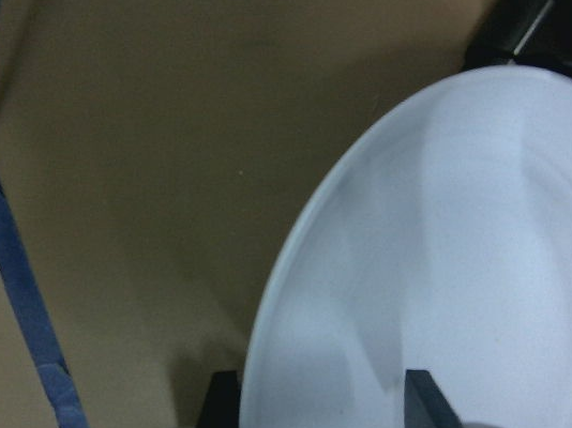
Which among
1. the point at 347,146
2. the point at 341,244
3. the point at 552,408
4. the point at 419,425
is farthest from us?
the point at 552,408

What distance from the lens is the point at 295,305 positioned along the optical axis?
0.157 m

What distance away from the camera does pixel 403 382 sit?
18.0 cm

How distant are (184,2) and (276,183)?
0.067 metres

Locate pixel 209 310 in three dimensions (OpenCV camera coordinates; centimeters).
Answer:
(-2.9, 3.6, 18.5)

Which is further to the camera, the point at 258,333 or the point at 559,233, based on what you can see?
the point at 559,233

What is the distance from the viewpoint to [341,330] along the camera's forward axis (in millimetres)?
166

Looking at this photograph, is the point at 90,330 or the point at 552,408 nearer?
the point at 90,330

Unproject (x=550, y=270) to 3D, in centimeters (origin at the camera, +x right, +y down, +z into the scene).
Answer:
(10.5, 2.2, 19.8)

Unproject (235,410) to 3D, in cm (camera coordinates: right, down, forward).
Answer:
(-1.4, 5.3, 13.3)

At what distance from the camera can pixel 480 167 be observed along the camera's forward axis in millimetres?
169

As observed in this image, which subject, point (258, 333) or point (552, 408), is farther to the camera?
point (552, 408)

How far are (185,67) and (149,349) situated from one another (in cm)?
10.1

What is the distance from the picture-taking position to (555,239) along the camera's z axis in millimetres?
194

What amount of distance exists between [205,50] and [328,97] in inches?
1.81

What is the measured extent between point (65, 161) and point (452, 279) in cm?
13.8

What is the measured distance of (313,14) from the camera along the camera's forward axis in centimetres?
17.0

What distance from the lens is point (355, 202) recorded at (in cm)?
15.9

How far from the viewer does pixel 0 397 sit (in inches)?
6.73

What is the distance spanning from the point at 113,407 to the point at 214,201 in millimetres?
86

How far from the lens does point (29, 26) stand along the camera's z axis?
0.482 ft

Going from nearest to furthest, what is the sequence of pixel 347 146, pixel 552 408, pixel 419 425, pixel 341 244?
pixel 419 425
pixel 341 244
pixel 347 146
pixel 552 408
